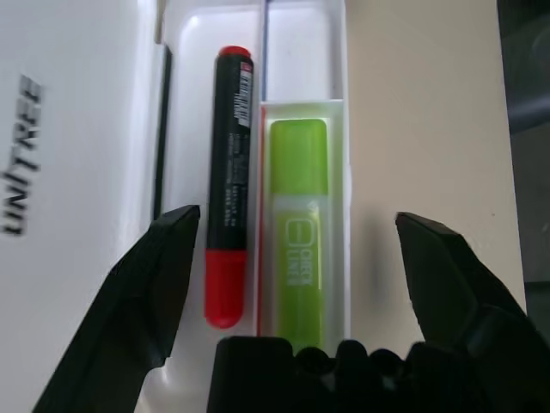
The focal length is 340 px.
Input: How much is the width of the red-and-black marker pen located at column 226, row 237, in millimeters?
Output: roughly 16 millimeters
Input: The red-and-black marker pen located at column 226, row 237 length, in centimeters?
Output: roughly 12.4 centimeters
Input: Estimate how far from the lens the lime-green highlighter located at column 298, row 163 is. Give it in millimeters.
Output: roughly 145 millimeters
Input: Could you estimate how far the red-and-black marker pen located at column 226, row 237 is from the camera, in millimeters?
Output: roughly 140 millimeters
